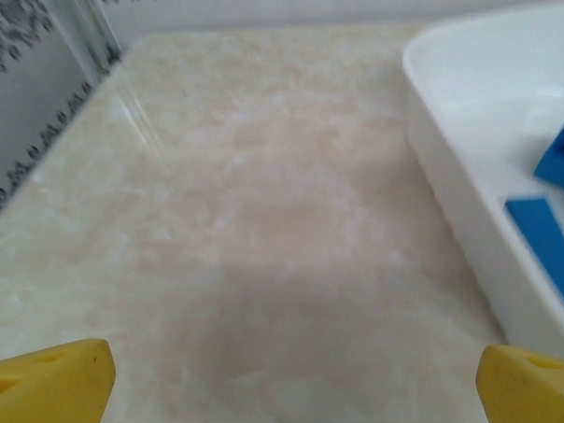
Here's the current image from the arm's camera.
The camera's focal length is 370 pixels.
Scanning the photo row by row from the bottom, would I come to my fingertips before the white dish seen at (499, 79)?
Yes.
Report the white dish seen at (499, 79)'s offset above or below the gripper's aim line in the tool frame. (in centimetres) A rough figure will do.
The up/down move of the end effector in its own frame that lines it up with the white dish seen at (499, 79) is 5 centimeters up.
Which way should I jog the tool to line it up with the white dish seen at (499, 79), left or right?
Measured against the claw, the white dish seen at (499, 79) lies right.
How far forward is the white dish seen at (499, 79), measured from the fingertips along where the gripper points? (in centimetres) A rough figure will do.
Projected onto the approach axis, the distance from the fingertips to the white dish seen at (499, 79) comes to 20 centimeters.
